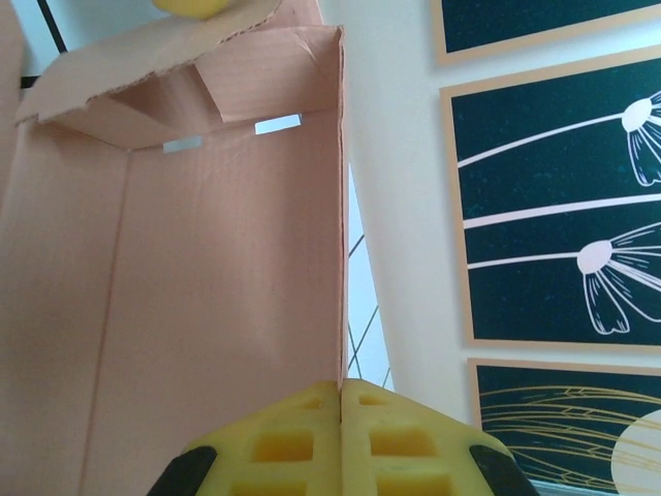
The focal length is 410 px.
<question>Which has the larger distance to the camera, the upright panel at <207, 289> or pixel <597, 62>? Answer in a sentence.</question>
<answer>Pixel <597, 62>, it's more distant.</answer>
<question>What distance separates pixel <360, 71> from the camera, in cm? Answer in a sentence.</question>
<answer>The depth is 44 centimetres.</answer>
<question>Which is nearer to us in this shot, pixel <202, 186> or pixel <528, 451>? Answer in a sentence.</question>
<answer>Pixel <202, 186> sits closer.</answer>
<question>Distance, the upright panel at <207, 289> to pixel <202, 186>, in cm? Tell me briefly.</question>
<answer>Roughly 4 centimetres.</answer>
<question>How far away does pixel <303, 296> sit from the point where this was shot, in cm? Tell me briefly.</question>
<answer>Roughly 14 centimetres from the viewpoint.</answer>
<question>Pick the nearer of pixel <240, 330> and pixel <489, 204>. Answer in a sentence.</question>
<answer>Pixel <240, 330> is nearer the lens.</answer>
